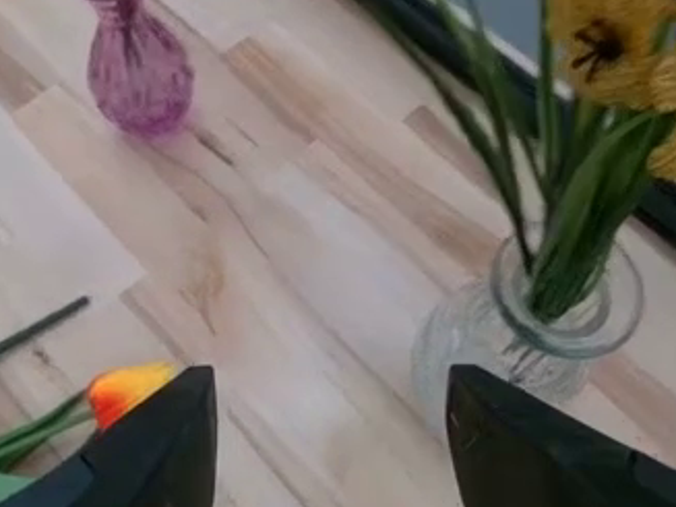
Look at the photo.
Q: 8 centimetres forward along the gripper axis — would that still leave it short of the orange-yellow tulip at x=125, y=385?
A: Yes
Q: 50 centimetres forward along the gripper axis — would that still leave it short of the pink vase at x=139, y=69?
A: No
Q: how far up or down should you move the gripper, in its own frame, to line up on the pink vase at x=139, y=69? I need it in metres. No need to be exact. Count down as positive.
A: -0.04
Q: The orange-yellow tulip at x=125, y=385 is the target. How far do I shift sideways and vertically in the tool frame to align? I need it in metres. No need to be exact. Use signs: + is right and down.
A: (-0.08, 0.11)
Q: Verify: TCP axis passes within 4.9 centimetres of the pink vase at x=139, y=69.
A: No
